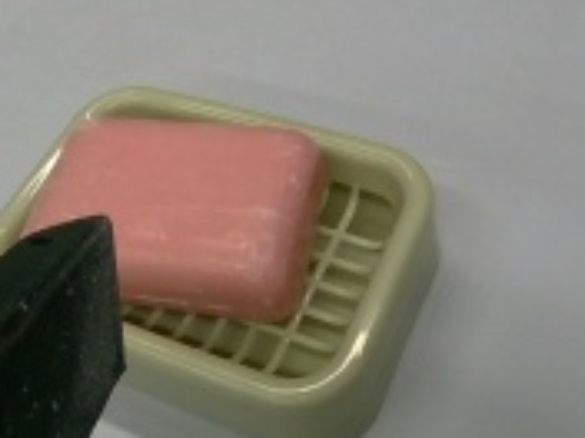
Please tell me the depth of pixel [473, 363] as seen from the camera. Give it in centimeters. About 20.2 centimeters
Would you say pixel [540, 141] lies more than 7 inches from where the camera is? Yes
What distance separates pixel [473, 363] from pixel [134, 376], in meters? About 0.096 meters
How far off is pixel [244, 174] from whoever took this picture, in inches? About 7.8 inches
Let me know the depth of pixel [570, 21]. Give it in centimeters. About 27.1 centimeters
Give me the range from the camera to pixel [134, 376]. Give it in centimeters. About 20.5 centimeters
